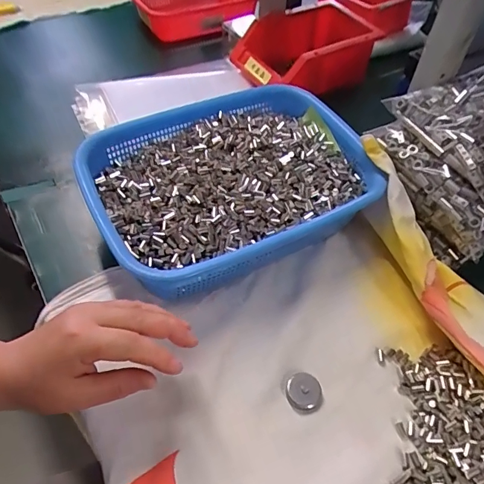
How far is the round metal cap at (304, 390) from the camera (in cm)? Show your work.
Endpoints: (304, 372), (304, 413)
Real size ≈ 3.5 cm
Size in the image = 413 - 372 = 41 px
Focal length ≈ 440 px
Depth = focal length * real size / size in the image = 440 * 3.5 / 41 = 37.6 cm
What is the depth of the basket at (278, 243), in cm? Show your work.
Endpoints: (101, 234), (349, 126)
Real size ≈ 29.1 cm
Size in the image = sqrt((349 - 101)^2 + (234 - 126)^2) = 270 px
Depth = focal length * real size / size in the image = 440 * 29.1 / 270 = 47.4 cm
